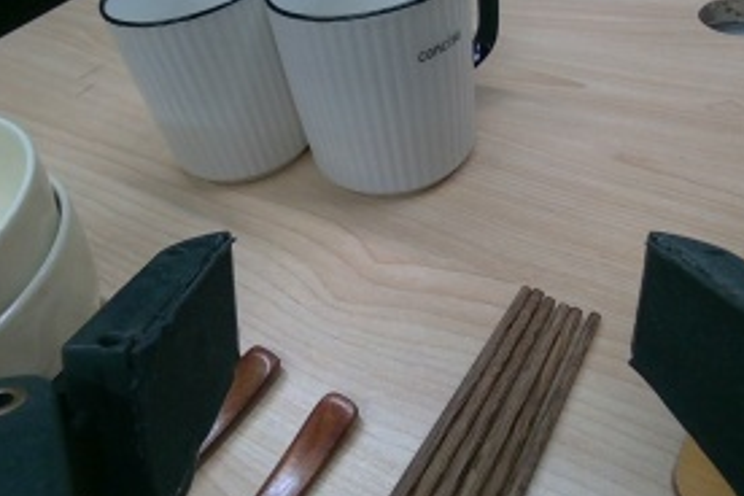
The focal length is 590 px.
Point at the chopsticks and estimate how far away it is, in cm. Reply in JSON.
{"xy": [491, 432], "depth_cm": 19.3}
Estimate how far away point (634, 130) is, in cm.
29.3
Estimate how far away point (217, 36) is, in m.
0.250
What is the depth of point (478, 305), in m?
0.234
